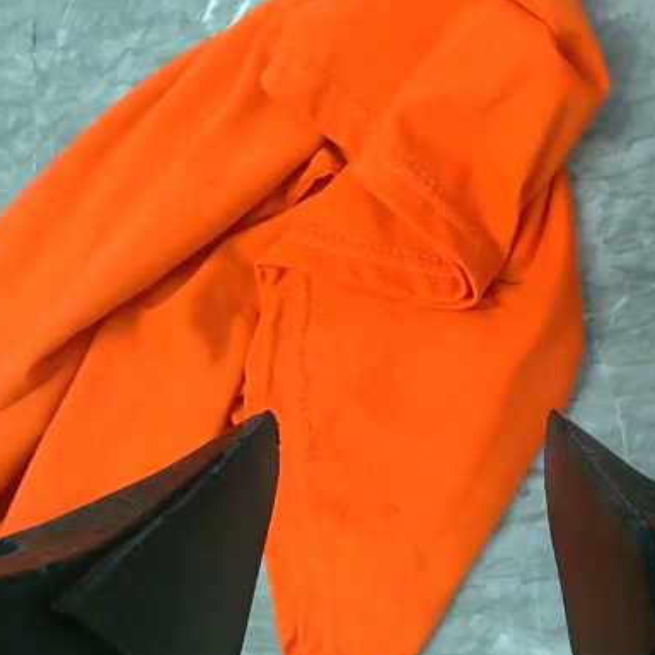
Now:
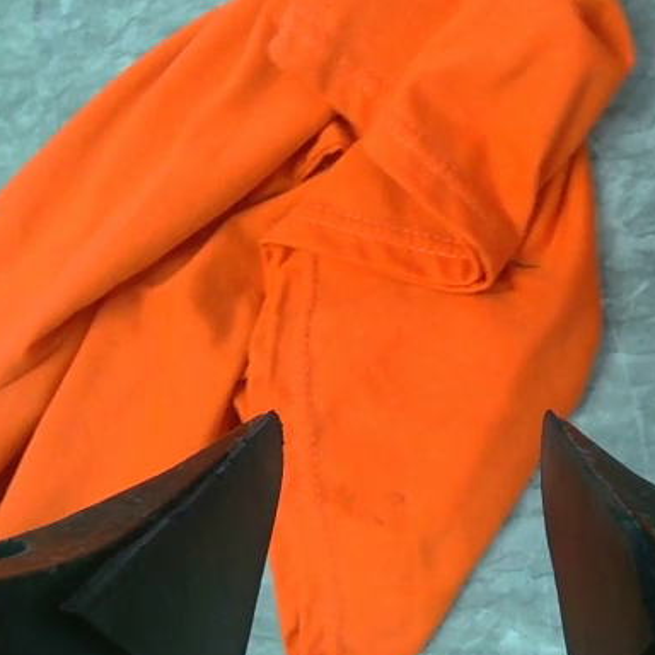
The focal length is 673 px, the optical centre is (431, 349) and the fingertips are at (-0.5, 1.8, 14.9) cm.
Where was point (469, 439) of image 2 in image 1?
[460, 449]
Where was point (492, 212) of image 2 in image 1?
[477, 232]
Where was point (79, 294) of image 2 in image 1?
[78, 316]
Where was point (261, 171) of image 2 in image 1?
[255, 195]
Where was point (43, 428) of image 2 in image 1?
[44, 448]
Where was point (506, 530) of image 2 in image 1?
[497, 537]
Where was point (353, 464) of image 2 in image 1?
[348, 477]
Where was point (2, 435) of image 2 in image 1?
[3, 455]
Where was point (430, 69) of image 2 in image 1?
[416, 97]
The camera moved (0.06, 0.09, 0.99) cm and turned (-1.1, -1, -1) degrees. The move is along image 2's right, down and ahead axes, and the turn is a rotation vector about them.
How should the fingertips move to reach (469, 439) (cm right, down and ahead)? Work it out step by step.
Match in image 1: (460, 449)
Lens distortion: small
Corrected for the turn = (460, 449) rotated by (1.1, 1, 1) degrees = (470, 437)
Disparity in y = 437 − 439 = -2 px, too small to triangulate
Depth by eye ≈ 24.1 cm
Right of the camera = (x − centre x) × depth / focal length = (469 − 431) × 24.1 / 673 = 1.4 cm
Down from the camera = (y − centre y) × depth / focal length = (439 − 349) × 24.1 / 673 = 3.2 cm
From the fingertips = (right, down, depth) − fingertips = (1.4, 3.2, 24.1) − (-0.5, 1.8, 14.9) = (1.9, 1.4, 9.2) cm
Between the fingers? no
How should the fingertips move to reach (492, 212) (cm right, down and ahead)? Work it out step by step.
Match in image 1: (477, 232)
Lens distortion: small
Corrected for the turn = (477, 232) rotated by (1.1, 1, 1) degrees = (491, 219)
Disparity in y = 219 − 212 = 7 px, too small to triangulate
Depth by eye ≈ 22.5 cm
Right of the camera = (x − centre x) × depth / focal length = (492 − 431) × 22.5 / 673 = 2.0 cm
Down from the camera = (y − centre y) × depth / focal length = (212 − 349) × 22.5 / 673 = -4.6 cm
From the fingertips = (right, down, depth) − fingertips = (2.0, -4.6, 22.5) − (-0.5, 1.8, 14.9) = (2.5, -6.4, 7.6) cm
Between the fingers? no
